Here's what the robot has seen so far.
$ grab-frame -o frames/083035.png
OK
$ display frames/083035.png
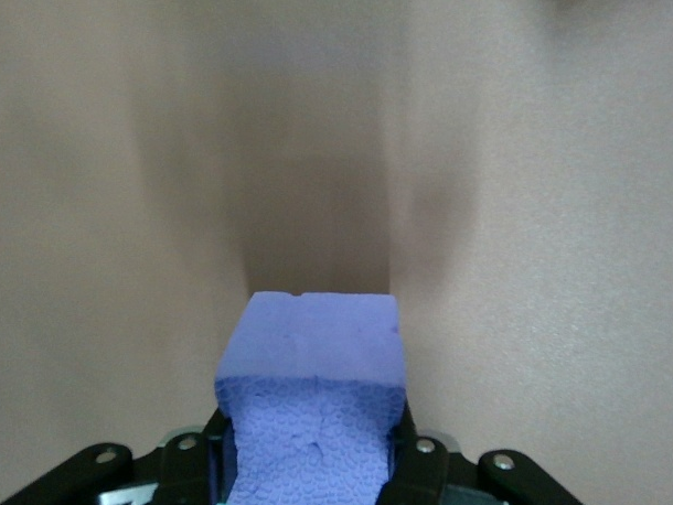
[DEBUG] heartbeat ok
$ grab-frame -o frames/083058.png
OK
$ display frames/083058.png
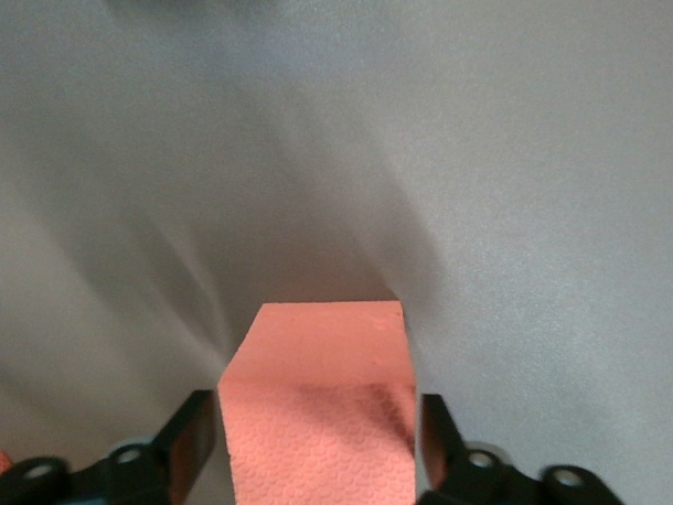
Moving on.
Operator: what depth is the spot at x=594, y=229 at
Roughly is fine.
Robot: 0.16 m
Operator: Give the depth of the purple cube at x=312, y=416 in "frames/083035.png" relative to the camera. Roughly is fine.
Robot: 0.12 m
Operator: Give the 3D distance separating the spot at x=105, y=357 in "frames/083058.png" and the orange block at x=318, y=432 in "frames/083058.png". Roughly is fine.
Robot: 0.13 m
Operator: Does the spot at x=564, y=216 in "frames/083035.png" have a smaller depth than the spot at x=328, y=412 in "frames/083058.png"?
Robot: No
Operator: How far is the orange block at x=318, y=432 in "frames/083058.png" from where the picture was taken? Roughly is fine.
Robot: 0.13 m
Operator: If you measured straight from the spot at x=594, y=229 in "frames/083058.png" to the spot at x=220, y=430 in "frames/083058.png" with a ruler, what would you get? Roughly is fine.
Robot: 0.19 m
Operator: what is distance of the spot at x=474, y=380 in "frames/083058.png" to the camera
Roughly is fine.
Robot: 0.19 m
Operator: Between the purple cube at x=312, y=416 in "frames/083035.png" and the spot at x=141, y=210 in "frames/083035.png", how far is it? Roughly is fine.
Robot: 0.14 m
